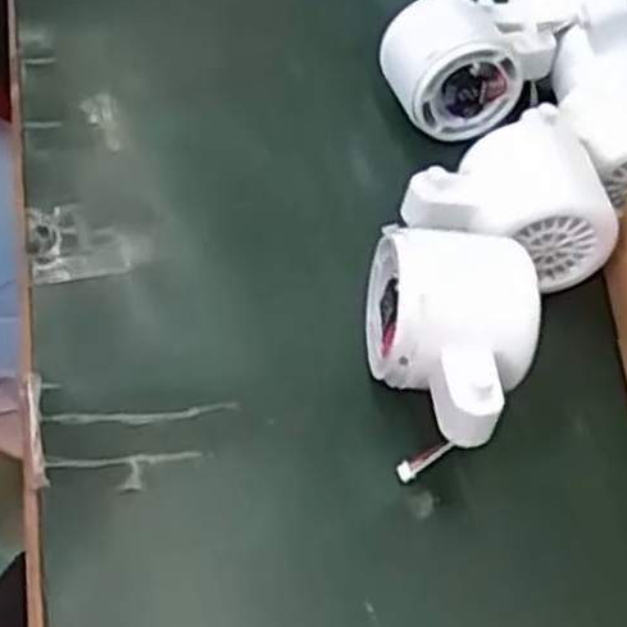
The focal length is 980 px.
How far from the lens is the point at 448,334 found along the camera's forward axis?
0.347 meters

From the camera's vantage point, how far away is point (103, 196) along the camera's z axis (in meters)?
0.429

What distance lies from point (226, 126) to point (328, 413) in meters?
0.171

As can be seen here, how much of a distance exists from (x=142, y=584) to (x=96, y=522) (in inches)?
1.03

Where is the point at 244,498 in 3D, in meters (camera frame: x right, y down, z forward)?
(-0.024, 0.062, 0.339)

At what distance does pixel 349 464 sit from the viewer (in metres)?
0.355

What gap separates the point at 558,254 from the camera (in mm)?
408

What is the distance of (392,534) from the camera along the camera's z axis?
341 mm

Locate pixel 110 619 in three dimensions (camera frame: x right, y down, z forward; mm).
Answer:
(-62, 93, 307)

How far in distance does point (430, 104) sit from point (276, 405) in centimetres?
18.4

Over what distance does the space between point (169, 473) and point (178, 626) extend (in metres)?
0.053

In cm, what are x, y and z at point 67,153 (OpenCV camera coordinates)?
(-11.4, -7.5, 44.8)

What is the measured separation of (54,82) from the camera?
0.473 m

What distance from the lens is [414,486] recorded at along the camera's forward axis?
0.352m

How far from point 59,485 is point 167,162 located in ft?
0.597

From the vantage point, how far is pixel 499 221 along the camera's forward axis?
0.396m

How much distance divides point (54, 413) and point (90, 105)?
185 mm

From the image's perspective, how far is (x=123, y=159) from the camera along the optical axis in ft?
1.491
